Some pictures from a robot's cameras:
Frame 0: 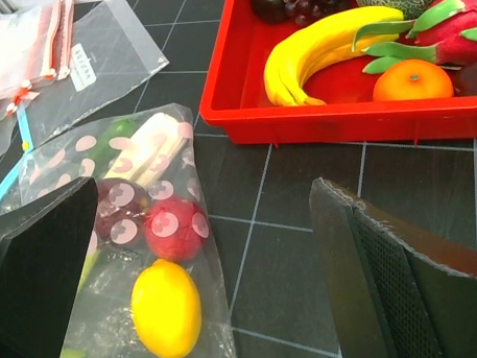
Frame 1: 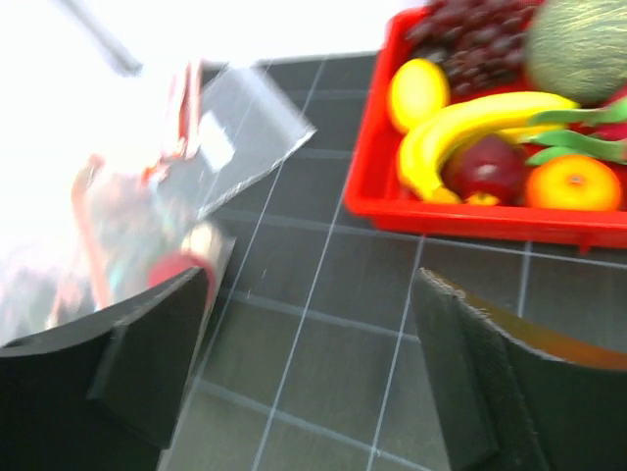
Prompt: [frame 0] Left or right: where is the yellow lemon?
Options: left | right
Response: left

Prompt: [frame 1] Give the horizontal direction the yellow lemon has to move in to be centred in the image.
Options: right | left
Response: left

